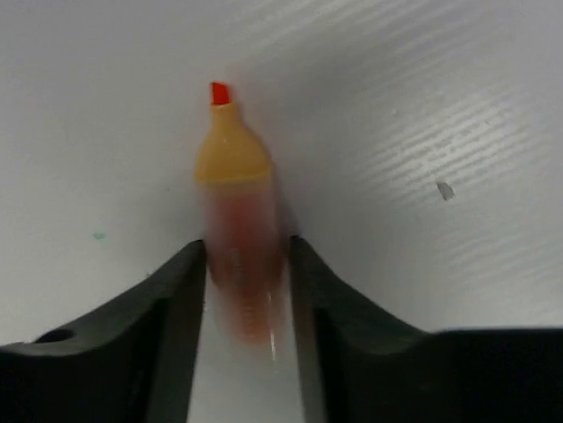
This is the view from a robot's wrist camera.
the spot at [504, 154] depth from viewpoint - 13.4 centimetres.
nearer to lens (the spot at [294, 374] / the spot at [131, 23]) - The spot at [131, 23].
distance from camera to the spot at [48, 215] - 15.5 centimetres.
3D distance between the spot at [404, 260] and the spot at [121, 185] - 9.8 centimetres.
